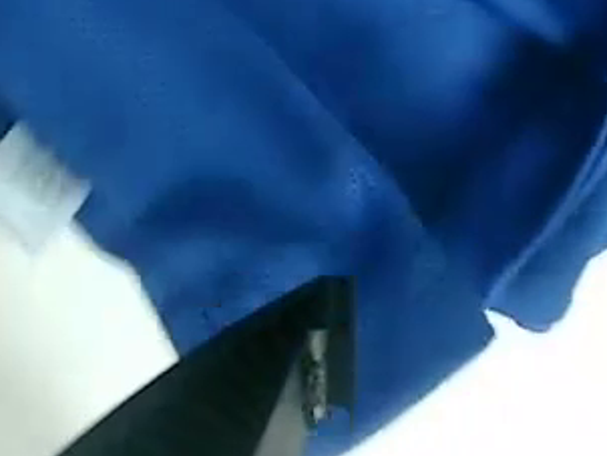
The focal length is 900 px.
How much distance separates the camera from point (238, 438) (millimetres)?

The camera is 100 millimetres from point (238, 438).

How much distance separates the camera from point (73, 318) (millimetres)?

The camera is 209 millimetres from point (73, 318).

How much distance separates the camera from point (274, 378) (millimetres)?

The camera is 110 millimetres from point (274, 378).

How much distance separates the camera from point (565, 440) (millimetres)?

The camera is 205 millimetres from point (565, 440).

